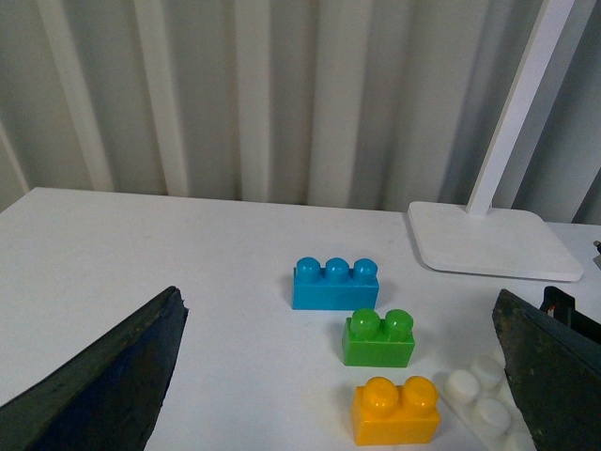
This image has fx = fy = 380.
Prompt: Wider than 110 mm? I mean the green plastic brick near 374,342. (Y/N)
Response: N.

Prompt: How far from the camera would you say the green plastic brick near 374,342 is?
Response: 356 mm.

Prompt: How far is the orange-yellow two-stud plastic brick near 391,413 away from the green plastic brick near 374,342?
Response: 76 mm.

